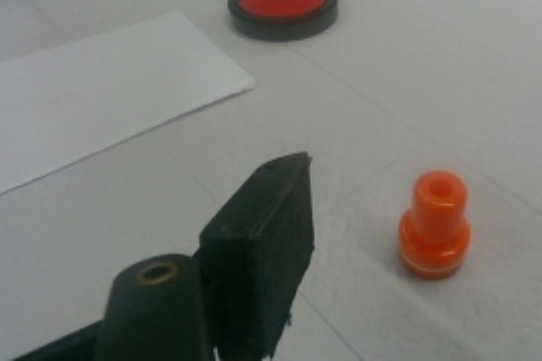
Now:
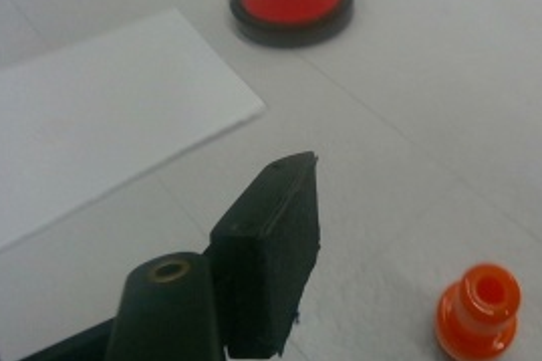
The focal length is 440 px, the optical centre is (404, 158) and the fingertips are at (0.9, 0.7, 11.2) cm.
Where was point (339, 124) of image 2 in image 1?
[323, 97]
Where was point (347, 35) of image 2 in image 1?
[332, 32]
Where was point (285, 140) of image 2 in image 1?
[273, 110]
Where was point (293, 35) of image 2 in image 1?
[283, 30]
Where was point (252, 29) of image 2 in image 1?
[247, 25]
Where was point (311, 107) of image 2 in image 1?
[297, 85]
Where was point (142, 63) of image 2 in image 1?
[146, 52]
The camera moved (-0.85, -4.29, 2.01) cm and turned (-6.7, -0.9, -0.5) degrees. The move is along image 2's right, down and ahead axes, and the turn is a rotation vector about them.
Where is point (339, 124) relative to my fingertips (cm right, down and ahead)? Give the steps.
In image 1: (323, 97)
Lens distortion: small
Without the rotation = (323, 97) rotated by (6.7, 0.9, 0.5) degrees = (329, 43)
Shift in y = 43 − 124 = -81 px
Pixels from centre = 43 − 158 = -115 px
Depth = (focal length × move down − pixels from centre × move ahead) ÷ shift = (440 × (-4.29) − (-115) × 2.01) ÷ (-81) = (-1887.6 − (-231.15)) ÷ (-81) = -1656.45 ÷ (-81) = 20.4 cm
Right of the camera = (x − centre x) × depth ÷ focal length = (339 − 404) × 20.4 ÷ 440 = -3.0 cm
Down from the camera = (y − centre y) × depth ÷ focal length = (124 − 158) × 20.4 ÷ 440 = -1.6 cm
From the fingertips = (right, down, depth) − fingertips = (-3.0, -1.6, 20.4) − (0.9, 0.7, 11.2) = (-3.9, -2.3, 9.2) cm
Between the fingers? no
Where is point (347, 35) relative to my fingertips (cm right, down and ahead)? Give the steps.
In image 1: (332, 32)
Lens distortion: small
Without the rotation = (332, 32) rotated by (6.7, 0.9, 0.5) degrees = (338, -26)
Shift in y = -26 − 35 = -61 px
Pixels from centre = -26 − 158 = -184 px
Depth = (focal length × move down − pixels from centre × move ahead) ÷ shift = (440 × (-4.29) − (-184) × 2.01) ÷ (-61) = (-1887.6 − (-369.84)) ÷ (-61) = -1517.76 ÷ (-61) = 24.9 cm
Right of the camera = (x − centre x) × depth ÷ focal length = (347 − 404) × 24.9 ÷ 440 = -3.2 cm
Down from the camera = (y − centre y) × depth ÷ focal length = (35 − 158) × 24.9 ÷ 440 = -7.0 cm
From the fingertips = (right, down, depth) − fingertips = (-3.2, -7.0, 24.9) − (0.9, 0.7, 11.2) = (-4.1, -7.7, 13.7) cm
Between the fingers? no
